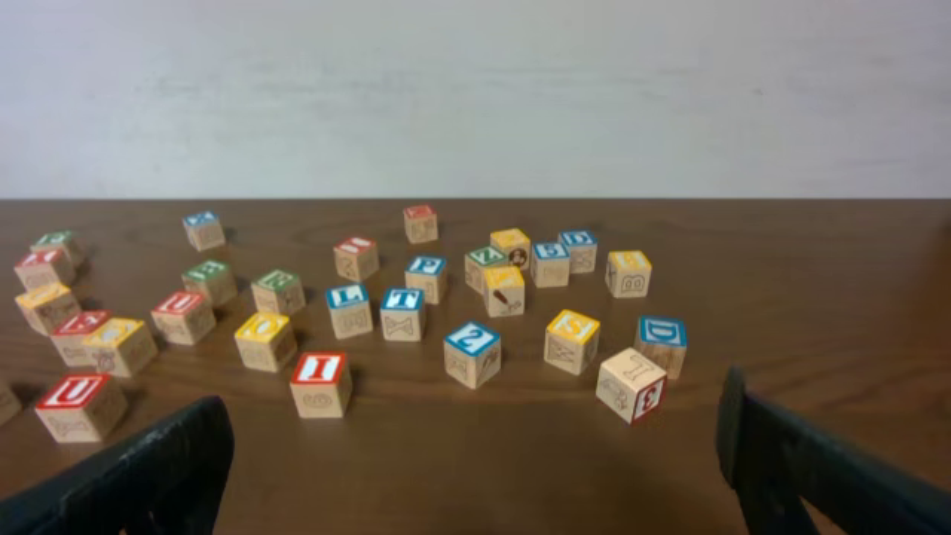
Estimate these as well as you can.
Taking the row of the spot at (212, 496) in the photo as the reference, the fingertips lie above it.
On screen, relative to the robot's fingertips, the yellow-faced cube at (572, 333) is higher.
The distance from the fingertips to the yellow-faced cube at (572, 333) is 257 mm.
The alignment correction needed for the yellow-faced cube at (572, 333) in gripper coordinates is 71 mm to the right and 114 mm down.
